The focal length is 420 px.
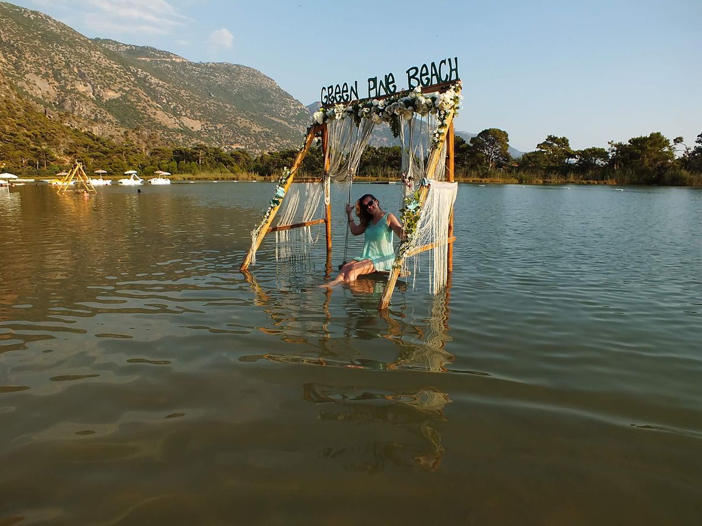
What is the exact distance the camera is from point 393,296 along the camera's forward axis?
7.55 metres

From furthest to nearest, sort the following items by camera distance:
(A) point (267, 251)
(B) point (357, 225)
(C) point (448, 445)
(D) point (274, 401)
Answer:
(A) point (267, 251) > (B) point (357, 225) > (D) point (274, 401) > (C) point (448, 445)

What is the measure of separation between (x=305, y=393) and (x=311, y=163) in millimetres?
62283

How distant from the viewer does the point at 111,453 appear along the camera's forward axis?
119 inches

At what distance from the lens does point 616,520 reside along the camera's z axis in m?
2.48

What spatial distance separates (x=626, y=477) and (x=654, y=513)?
1.06 ft

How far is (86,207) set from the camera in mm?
25359

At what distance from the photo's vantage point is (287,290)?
25.6ft

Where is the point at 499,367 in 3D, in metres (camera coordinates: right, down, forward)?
(1.62, 1.13, 4.54)

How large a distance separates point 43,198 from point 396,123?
33.3 meters

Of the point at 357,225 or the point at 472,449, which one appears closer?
the point at 472,449

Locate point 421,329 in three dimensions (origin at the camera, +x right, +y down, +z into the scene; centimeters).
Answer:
(97, 92, 573)

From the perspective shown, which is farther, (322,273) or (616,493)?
(322,273)

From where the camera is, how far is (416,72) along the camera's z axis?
316 inches

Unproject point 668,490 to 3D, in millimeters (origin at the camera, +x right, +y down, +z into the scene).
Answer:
(2077, 1491, 2736)

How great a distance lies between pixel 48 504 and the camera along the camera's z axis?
2.55 metres

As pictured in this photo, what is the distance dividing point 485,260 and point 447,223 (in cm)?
346

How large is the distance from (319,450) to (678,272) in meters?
9.78

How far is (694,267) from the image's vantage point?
31.9 feet

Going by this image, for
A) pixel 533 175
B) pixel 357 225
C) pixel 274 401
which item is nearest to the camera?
pixel 274 401

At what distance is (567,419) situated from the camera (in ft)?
11.6

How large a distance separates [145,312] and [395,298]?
13.2 ft

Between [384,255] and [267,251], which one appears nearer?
[384,255]
